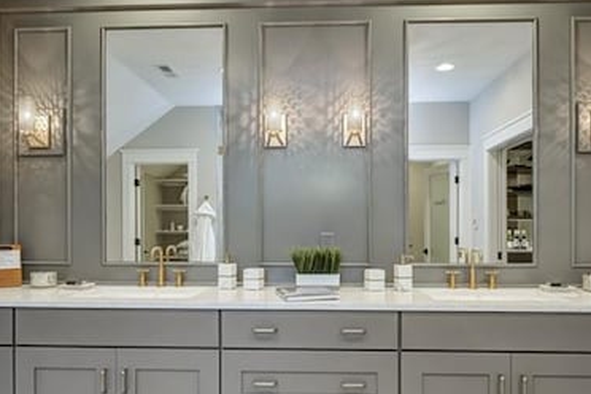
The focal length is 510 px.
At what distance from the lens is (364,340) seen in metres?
2.16

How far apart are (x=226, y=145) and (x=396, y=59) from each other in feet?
3.45

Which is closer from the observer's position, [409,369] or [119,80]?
[409,369]

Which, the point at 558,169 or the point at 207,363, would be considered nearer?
the point at 207,363

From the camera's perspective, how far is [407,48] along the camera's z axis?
289 centimetres

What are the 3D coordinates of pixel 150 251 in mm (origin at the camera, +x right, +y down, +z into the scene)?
(-822, 317, 2907)

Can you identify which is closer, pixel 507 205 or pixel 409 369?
pixel 409 369

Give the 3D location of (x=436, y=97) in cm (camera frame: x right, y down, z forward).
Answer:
(77, -53, 284)

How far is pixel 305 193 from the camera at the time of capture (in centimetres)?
289

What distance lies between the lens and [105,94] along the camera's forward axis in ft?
9.82

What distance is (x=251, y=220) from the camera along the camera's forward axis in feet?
9.47

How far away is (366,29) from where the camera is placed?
9.56ft

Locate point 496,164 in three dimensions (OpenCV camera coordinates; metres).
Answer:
(1.09, -0.17, 2.80)

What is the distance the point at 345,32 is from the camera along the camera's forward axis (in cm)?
292

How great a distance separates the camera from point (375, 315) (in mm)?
2174

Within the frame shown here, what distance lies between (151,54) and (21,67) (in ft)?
2.49

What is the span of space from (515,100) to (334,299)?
1529 millimetres

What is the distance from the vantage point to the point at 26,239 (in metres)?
2.96

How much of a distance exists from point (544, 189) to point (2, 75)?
3112mm

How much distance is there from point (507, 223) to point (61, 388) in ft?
7.79

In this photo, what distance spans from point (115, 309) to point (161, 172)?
935 mm
